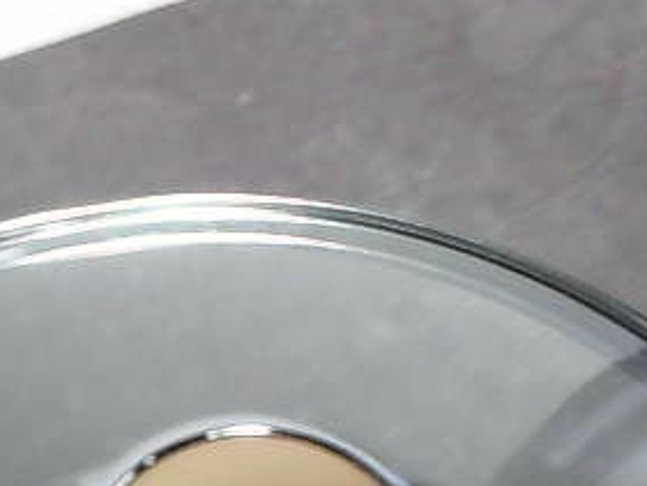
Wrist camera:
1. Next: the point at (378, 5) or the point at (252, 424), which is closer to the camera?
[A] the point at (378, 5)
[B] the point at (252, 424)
B
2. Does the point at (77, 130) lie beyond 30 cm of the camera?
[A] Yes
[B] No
A
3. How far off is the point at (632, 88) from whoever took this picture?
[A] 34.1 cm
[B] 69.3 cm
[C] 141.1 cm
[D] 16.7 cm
B
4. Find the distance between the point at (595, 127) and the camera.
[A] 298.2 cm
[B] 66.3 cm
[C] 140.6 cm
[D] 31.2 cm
B
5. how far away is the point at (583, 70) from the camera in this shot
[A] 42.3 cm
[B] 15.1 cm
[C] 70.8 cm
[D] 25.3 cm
C
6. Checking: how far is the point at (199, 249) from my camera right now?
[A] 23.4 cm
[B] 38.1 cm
A
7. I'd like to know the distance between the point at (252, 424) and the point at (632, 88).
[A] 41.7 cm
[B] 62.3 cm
B
